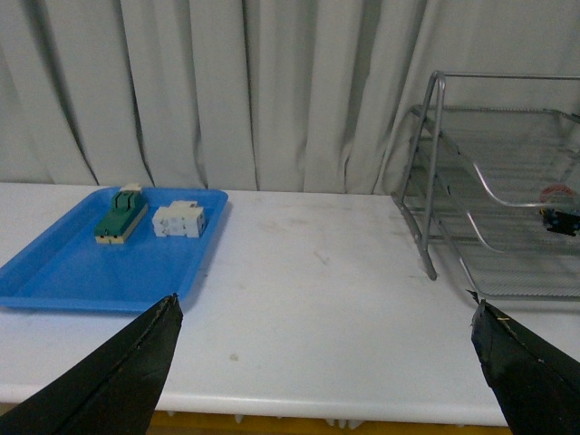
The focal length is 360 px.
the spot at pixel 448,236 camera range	55 centimetres
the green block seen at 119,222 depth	59 centimetres
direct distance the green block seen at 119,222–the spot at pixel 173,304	56 centimetres
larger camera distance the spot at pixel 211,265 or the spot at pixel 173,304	The spot at pixel 211,265
